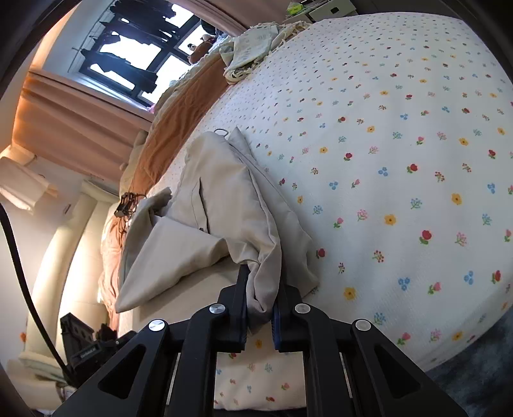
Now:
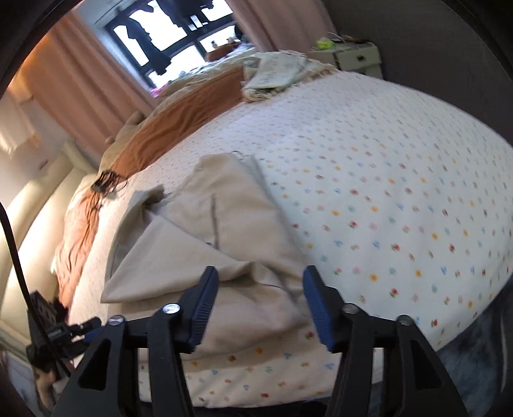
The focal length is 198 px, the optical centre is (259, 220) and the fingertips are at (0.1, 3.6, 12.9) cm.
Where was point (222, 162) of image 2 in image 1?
[200, 143]
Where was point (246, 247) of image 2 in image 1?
[226, 222]
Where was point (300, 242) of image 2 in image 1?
[288, 198]
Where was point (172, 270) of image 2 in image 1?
[168, 265]
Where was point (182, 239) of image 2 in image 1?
[178, 231]
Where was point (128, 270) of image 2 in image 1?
[136, 275]
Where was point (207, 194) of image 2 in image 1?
[196, 181]
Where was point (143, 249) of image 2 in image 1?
[148, 252]
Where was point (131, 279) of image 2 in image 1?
[138, 284]
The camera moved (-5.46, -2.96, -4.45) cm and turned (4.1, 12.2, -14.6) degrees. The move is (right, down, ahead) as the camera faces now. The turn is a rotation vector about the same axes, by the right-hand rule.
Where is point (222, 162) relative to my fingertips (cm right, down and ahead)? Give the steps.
Same point in image 1: (200, 143)
Lens distortion: small
Without the rotation = (200, 143) rotated by (-4.1, -12.2, 14.6) degrees = (175, 135)
Shift in x = 175 − 222 = -47 px
Pixels from centre = 175 − 259 = -84 px
Depth = (focal length × move right − pixels from centre × move ahead) ÷ shift = (198 × (-5.46) − (-84) × (-4.45)) ÷ (-47) = (-1081.08 − 373.8) ÷ (-47) = -1454.88 ÷ (-47) = 31.0 cm
Right of the camera ≈ -6.1 cm
Down from the camera ≈ -9.5 cm
From the fingertips = (right, down, depth) − fingertips = (-6.1, -9.5, 31.0) − (0.1, 3.6, 12.9) = (-6.2, -13.1, 18.1) cm
If I closed now, would that point be between the fingertips? no
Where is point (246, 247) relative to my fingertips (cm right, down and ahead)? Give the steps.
Same point in image 1: (226, 222)
Lens distortion: small
Without the rotation = (226, 222) rotated by (-4.1, -12.2, 14.6) degrees = (179, 222)
Shift in x = 179 − 246 = -67 px
Pixels from centre = 179 − 259 = -80 px
Depth = (focal length × move right − pixels from centre × move ahead) ÷ shift = (198 × (-5.46) − (-80) × (-4.45)) ÷ (-67) = (-1081.08 − 356) ÷ (-67) = -1437.08 ÷ (-67) = 21.4 cm
Right of the camera = (x − centre x) × depth ÷ focal length = (246 − 259) × 21.4 ÷ 198 = -1.4 cm
Down from the camera = (y − centre y) × depth ÷ focal length = (247 − 220) × 21.4 ÷ 198 = 2.9 cm
From the fingertips = (right, down, depth) − fingertips = (-1.4, 2.9, 21.4) − (0.1, 3.6, 12.9) = (-1.5, -0.7, 8.5) cm
If I closed now, would that point be between the fingertips? no
